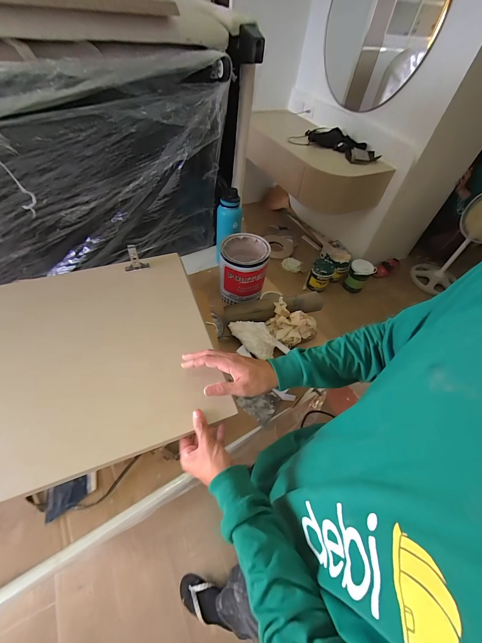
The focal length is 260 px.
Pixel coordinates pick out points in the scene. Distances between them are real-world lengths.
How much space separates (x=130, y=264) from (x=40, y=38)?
461 millimetres

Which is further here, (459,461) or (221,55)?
(221,55)

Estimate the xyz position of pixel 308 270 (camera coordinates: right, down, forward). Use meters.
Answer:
(0.619, -0.470, 2.401)

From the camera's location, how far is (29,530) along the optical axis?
53.2cm

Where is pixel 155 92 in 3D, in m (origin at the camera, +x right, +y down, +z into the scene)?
(-0.209, -0.558, 0.641)

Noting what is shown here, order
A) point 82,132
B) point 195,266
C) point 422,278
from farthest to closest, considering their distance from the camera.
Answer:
point 422,278
point 195,266
point 82,132

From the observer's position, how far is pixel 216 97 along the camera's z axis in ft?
2.364

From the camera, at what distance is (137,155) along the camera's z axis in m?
0.728

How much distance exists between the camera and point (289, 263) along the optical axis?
238.1 centimetres

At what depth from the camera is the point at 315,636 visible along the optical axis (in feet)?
0.891

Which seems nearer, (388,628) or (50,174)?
(388,628)

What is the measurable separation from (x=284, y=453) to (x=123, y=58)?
0.985 metres

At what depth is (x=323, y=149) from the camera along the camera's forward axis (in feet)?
6.453

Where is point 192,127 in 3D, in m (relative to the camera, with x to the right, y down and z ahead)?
(-0.138, -0.547, 0.741)

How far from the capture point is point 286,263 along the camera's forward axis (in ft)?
7.766

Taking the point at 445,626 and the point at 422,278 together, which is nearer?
the point at 445,626

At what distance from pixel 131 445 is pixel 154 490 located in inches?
8.53

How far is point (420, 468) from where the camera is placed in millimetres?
211

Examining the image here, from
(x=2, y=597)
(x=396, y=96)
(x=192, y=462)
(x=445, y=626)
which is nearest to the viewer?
(x=445, y=626)

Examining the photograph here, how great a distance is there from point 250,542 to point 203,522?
1.116 meters

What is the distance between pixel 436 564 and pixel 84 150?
36.28 inches

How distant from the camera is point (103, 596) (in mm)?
1032

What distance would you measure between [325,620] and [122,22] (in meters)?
1.039
